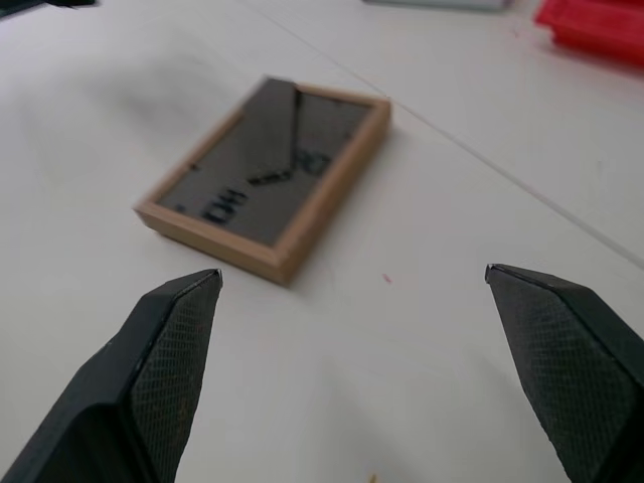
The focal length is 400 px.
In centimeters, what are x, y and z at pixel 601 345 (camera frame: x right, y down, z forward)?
(4.6, 1.7, 6.3)

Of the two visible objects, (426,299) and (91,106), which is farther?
(91,106)

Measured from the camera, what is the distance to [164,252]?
0.247m

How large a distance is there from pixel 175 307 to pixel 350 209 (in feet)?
0.572

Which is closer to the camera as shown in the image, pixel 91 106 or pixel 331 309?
pixel 331 309

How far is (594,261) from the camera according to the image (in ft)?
0.639

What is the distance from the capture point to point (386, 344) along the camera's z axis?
0.183 m

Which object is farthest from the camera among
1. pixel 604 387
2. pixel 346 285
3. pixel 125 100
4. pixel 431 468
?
pixel 125 100

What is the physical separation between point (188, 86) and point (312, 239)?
245mm

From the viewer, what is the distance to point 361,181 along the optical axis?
0.252 meters

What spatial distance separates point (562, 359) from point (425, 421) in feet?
0.330

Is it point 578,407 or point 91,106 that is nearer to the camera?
point 578,407

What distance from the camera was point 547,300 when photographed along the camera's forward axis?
0.077 meters

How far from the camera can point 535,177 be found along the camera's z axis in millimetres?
232

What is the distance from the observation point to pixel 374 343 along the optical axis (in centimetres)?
18.5

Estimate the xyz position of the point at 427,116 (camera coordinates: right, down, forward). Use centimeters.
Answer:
(7.9, -9.1, 28.2)

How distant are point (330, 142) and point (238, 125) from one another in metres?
0.072

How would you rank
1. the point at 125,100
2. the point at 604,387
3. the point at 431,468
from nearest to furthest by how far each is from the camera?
the point at 604,387, the point at 431,468, the point at 125,100

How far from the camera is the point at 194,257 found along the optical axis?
0.240 m

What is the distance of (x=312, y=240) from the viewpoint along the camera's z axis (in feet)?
0.728

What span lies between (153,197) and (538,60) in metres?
0.303

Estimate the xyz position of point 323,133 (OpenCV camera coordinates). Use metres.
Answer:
(0.004, -0.071, 0.257)
